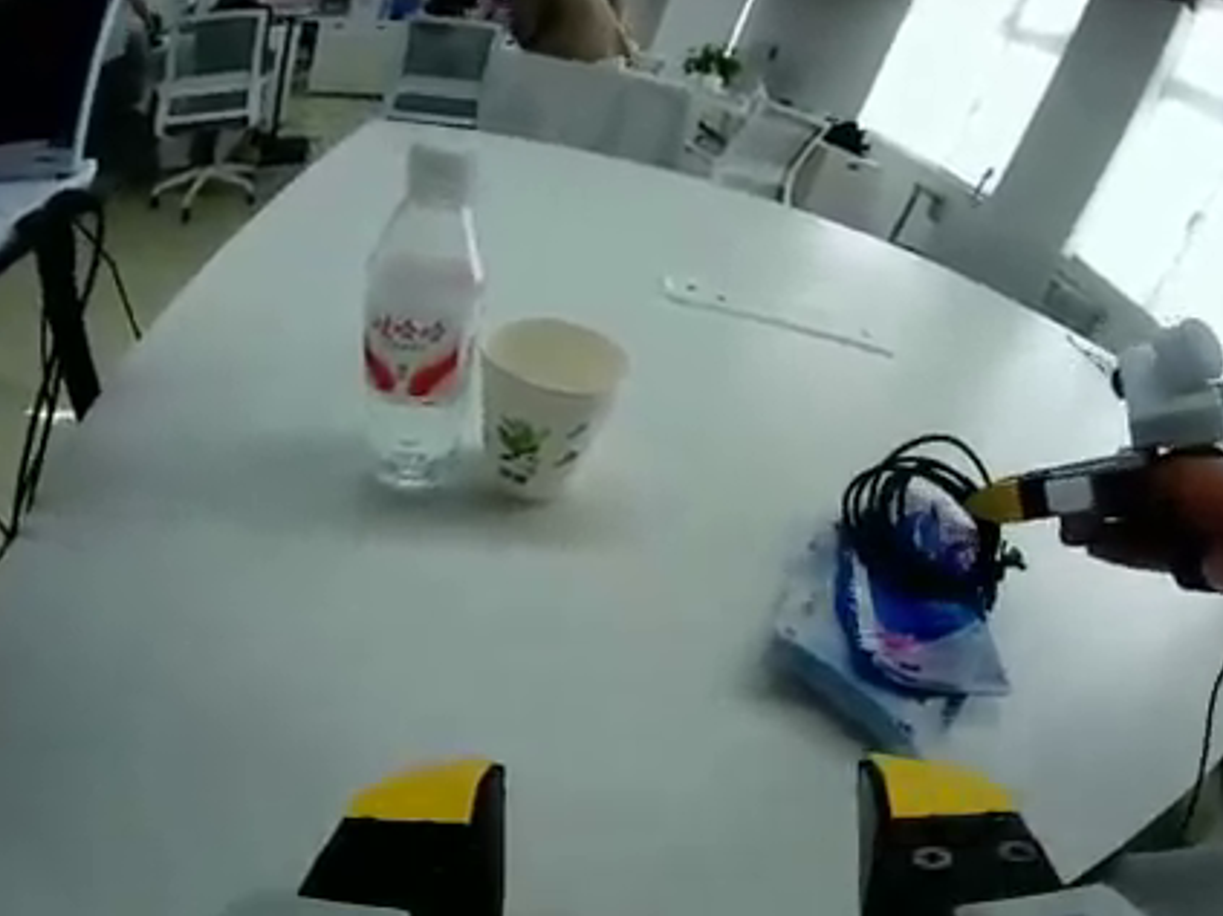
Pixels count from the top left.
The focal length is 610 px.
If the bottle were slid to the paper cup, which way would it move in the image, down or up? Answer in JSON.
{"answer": "down"}
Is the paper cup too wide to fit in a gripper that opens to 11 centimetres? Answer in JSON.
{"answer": false}
